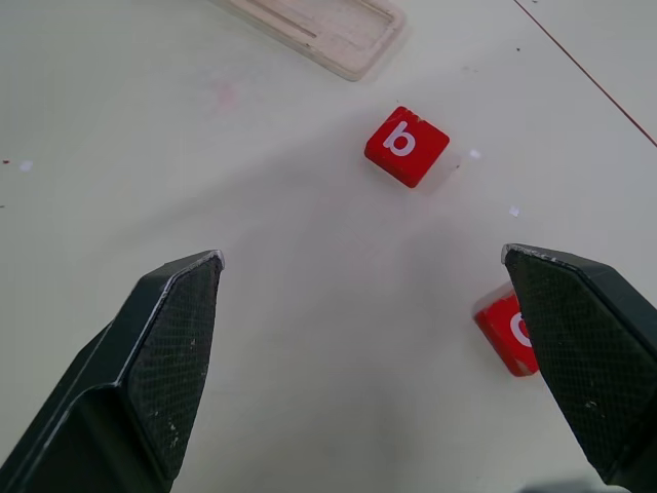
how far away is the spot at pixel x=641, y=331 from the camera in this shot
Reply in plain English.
The distance from the camera to the spot at pixel x=641, y=331 is 6.0 centimeters.
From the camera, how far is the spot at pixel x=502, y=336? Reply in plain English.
The depth of the spot at pixel x=502, y=336 is 15.9 centimeters.
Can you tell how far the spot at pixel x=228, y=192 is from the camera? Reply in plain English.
The z-distance from the camera to the spot at pixel x=228, y=192 is 18.1 centimeters.
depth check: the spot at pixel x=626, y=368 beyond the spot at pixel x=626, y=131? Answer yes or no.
No
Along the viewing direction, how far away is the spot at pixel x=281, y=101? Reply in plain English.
From the lens, the spot at pixel x=281, y=101 is about 20.7 centimeters away.
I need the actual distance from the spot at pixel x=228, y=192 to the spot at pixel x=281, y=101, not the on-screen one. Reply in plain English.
The actual distance between the spot at pixel x=228, y=192 and the spot at pixel x=281, y=101 is close to 6.0 centimeters.
